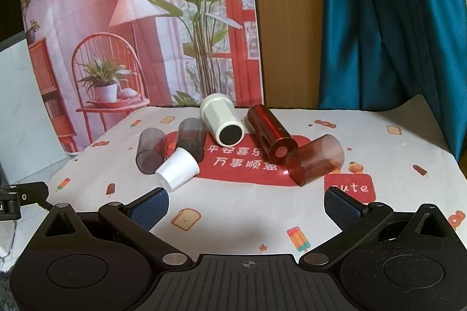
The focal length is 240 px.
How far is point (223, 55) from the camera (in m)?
0.887
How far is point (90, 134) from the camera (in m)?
1.105
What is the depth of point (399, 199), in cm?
35.1
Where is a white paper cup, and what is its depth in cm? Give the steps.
Pixel: (181, 166)
Endpoints: (165, 161), (187, 181)
Span in the image = √((187 − 165)² + (181 − 161)²) = 30 px
Real span ≈ 5.7 cm
Depth = focal length × real span / span in the image = 240 × 5.7 / 30 = 45.6 cm
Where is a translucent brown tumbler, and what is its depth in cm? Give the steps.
Pixel: (321, 156)
Endpoints: (288, 172), (341, 146)
Span in the image = √((341 − 288)² + (172 − 146)²) = 59 px
Real span ≈ 10.9 cm
Depth = focal length × real span / span in the image = 240 × 10.9 / 59 = 44.3 cm
